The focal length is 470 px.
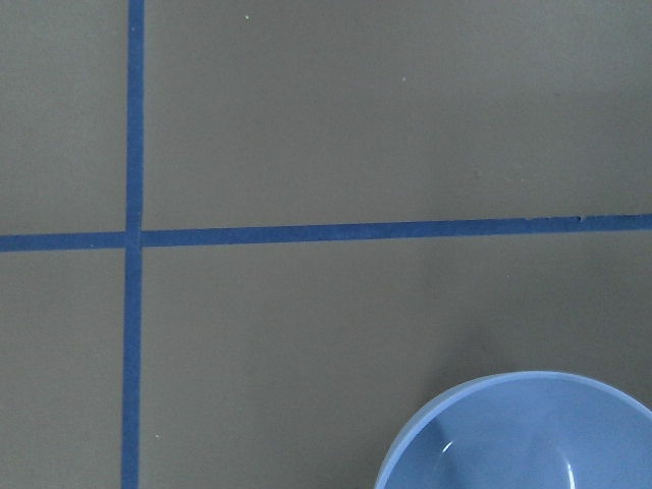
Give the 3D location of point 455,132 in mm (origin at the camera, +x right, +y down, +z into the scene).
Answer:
(78, -69, 285)

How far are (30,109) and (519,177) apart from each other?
0.977 ft

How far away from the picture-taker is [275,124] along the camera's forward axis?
0.937ft

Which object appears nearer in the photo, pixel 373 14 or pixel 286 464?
pixel 286 464

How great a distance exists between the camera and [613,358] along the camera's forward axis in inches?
10.78

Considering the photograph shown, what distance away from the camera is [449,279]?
10.93 inches

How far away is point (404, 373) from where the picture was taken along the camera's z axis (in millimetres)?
273

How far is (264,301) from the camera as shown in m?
0.277

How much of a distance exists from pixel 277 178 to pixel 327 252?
5.3 centimetres

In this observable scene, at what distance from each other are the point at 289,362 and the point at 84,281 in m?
0.130

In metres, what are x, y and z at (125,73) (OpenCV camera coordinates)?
(-0.122, -0.105, 0.288)

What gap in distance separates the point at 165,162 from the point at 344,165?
107mm

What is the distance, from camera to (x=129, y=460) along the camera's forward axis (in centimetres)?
26.9

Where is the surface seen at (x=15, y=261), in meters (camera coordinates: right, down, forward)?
(-0.183, 0.009, 0.278)

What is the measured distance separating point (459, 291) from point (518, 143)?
97 mm

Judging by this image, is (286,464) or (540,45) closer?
(286,464)

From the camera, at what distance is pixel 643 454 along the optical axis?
239 mm

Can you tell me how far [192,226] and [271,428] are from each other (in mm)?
126

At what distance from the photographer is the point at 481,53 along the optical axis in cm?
28.9

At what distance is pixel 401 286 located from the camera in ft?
0.910
